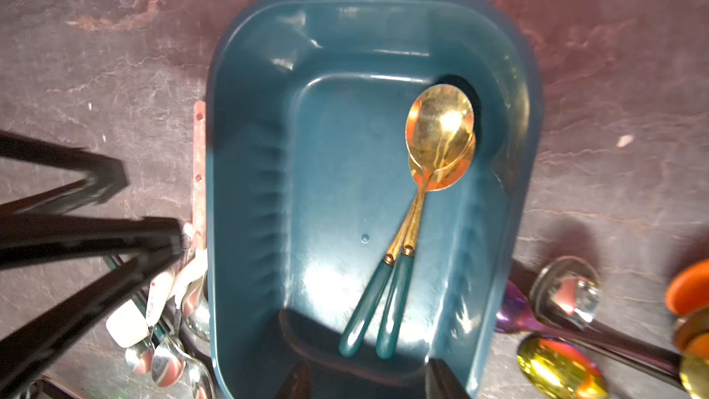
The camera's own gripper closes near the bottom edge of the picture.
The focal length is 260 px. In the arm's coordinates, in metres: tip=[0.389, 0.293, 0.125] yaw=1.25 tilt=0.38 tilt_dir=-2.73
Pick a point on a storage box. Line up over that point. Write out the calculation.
Storage box: pixel (213, 201)
Where the gripper would land: (407, 274)
Offset right in the picture ≈ -0.117 m
Offset up in the picture ≈ 0.053 m
Picture right, in the arm's axes = (cos(yaw), sin(yaw)) = (cos(1.25), sin(1.25)) = (0.315, 0.949)
Picture up, in the arm's axes = (-sin(yaw), cos(yaw)) = (-0.949, 0.315)
Move = offset right × picture right + offset up × picture up = -0.117 × (0.315, 0.949) + 0.053 × (-0.949, 0.315) = (-0.087, -0.094) m
Goal = tip + move = (0.389, 0.293) + (-0.087, -0.094) = (0.302, 0.199) m
Length of the move = √((-0.087)² + (-0.094)²) = 0.128 m
Lined up to begin with (within 0.02 m)? 0.128 ≥ 0.02, so no
